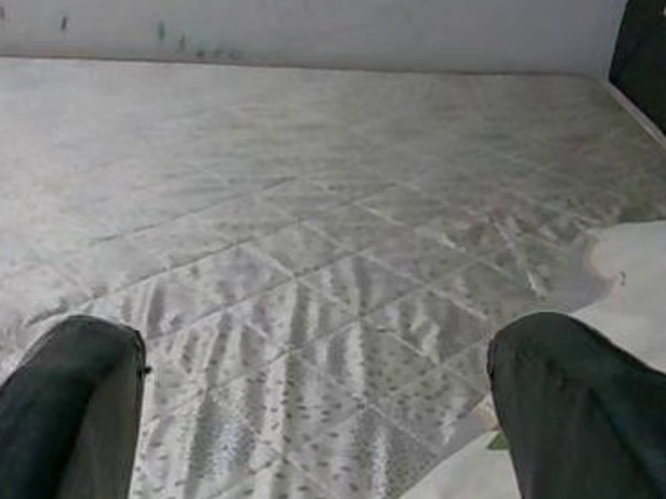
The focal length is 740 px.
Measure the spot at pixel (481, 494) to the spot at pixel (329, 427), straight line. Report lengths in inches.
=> Taking depth into account, the spot at pixel (481, 494) and the spot at pixel (329, 427) are 9.3 in apart.
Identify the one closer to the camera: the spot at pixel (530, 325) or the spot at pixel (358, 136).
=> For the spot at pixel (530, 325) versus the spot at pixel (358, 136), closer to the camera is the spot at pixel (530, 325).
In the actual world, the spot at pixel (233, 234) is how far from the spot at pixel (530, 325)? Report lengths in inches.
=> The distance of the spot at pixel (233, 234) from the spot at pixel (530, 325) is about 31.0 in.
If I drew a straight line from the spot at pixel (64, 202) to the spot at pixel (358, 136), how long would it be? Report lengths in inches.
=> The segment joining the spot at pixel (64, 202) and the spot at pixel (358, 136) has a length of 17.7 in.
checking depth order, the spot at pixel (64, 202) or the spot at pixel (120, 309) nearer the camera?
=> Of the spot at pixel (64, 202) and the spot at pixel (120, 309), the shallower in depth is the spot at pixel (120, 309).
